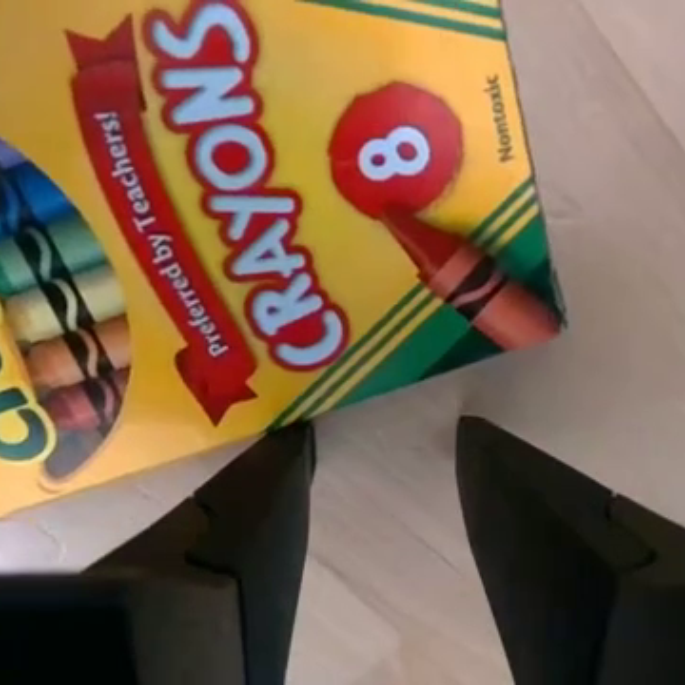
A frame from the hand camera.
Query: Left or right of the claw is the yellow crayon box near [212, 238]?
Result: That's left.
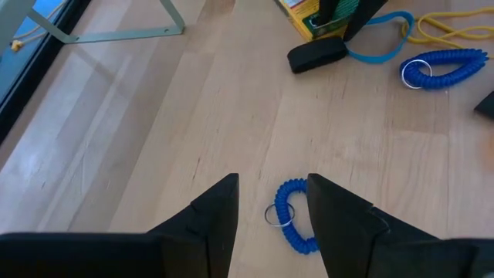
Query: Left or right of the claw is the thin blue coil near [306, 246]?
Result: That's right.
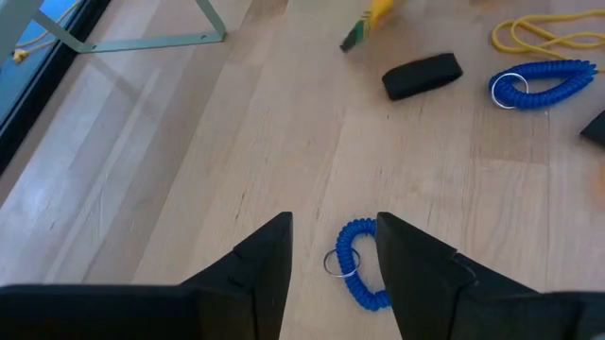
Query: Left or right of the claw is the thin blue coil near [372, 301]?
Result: That's right.
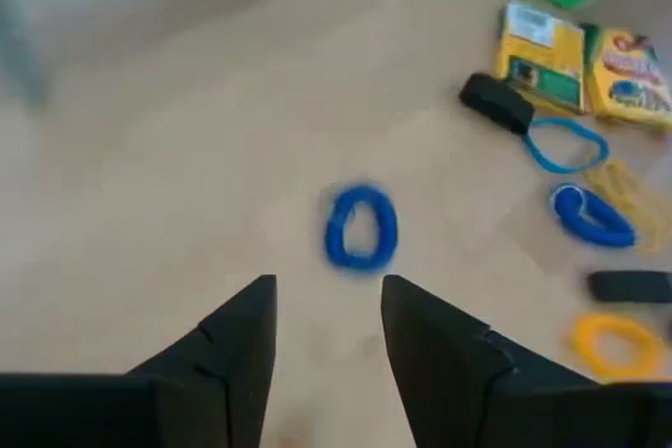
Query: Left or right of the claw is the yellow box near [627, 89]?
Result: That's right.
